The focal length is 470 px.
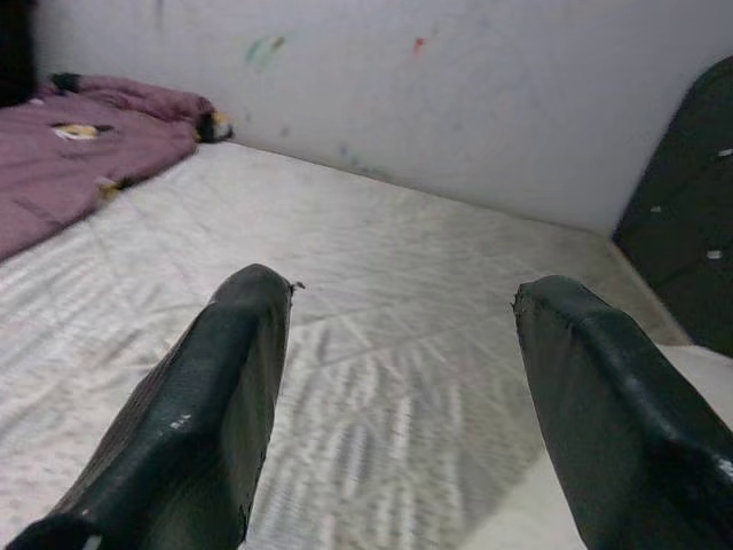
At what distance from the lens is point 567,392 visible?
0.08m

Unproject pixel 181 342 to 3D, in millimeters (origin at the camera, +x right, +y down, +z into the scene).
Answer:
(-27, 10, 68)

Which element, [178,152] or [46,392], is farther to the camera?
[178,152]

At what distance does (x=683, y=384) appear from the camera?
6.2 cm

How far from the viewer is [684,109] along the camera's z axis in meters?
1.16

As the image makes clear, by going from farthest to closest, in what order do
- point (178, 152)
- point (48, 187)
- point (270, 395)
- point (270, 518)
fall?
point (178, 152) → point (48, 187) → point (270, 518) → point (270, 395)

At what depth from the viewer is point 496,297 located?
3.086 feet

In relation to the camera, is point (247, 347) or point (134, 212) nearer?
point (247, 347)

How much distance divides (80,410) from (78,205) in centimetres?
49.7

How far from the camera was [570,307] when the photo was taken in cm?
8.0

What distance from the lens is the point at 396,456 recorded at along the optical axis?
1.852 feet

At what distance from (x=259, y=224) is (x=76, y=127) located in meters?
0.58

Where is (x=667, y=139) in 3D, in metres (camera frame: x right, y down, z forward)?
(0.776, -0.342, 1.196)

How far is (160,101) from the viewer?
130.3cm

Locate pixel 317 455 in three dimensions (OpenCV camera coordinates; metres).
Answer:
(-0.056, 0.213, 0.541)

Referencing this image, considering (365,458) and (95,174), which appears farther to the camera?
(95,174)

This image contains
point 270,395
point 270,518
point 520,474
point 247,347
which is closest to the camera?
point 247,347

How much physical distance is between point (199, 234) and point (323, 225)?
27.3cm

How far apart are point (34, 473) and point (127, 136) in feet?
3.10

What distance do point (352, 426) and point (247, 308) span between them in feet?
1.80

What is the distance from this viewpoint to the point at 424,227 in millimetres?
1167

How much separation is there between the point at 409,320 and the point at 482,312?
163mm

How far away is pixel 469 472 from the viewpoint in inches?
22.24
